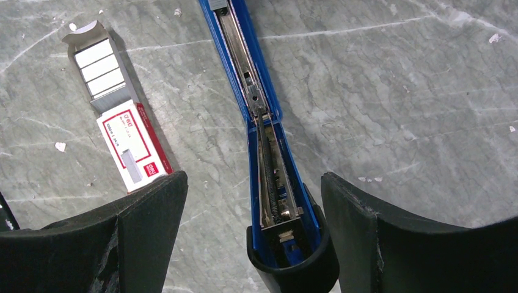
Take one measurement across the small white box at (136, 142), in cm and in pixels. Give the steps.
True size ≈ 3.8 cm
Endpoints: (112, 154), (155, 134)
Size in the image = √((155 - 112)² + (154 - 134)²) = 47 px
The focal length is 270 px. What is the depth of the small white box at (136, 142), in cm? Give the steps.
Depth = focal length · true size / size in the image = 270 · 3.8 / 47 = 21.8 cm
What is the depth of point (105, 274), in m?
0.074
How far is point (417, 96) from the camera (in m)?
0.223
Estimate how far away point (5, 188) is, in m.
0.244
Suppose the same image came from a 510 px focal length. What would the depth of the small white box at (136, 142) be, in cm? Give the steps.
Depth = focal length · true size / size in the image = 510 · 3.8 / 47 = 41.2 cm
